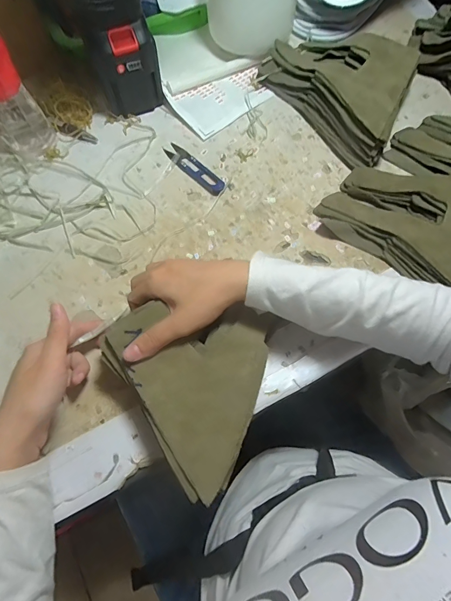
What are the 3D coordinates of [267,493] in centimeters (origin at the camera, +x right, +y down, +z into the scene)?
(4.4, 20.2, 37.1)

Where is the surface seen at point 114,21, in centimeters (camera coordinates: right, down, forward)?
(-12.5, -31.2, 39.7)

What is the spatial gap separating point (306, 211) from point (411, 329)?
0.197 metres

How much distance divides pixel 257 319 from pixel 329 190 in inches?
8.29

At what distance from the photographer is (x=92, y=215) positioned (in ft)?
1.390

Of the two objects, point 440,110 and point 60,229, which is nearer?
point 60,229

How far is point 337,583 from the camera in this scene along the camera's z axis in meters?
0.194

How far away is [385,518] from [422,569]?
0.034 m

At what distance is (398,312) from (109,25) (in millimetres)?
431

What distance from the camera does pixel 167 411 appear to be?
0.288 m

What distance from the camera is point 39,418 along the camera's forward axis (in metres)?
0.267

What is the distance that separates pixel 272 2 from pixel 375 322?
435 mm

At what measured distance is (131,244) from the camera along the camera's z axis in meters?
0.412

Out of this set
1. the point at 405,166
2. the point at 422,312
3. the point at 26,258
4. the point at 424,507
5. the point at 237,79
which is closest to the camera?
the point at 424,507

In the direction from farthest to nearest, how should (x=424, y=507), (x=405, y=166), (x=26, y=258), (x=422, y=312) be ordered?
(x=405, y=166) > (x=26, y=258) > (x=422, y=312) > (x=424, y=507)

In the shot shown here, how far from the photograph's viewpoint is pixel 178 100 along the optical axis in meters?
0.490

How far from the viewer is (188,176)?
44.7cm

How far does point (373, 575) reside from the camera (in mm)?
189

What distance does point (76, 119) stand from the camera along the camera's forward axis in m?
0.479

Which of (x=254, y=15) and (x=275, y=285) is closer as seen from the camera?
(x=275, y=285)

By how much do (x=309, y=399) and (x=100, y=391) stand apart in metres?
0.299

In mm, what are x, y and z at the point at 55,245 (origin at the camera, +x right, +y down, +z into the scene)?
(-196, -63, 410)

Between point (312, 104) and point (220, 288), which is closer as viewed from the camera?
point (220, 288)
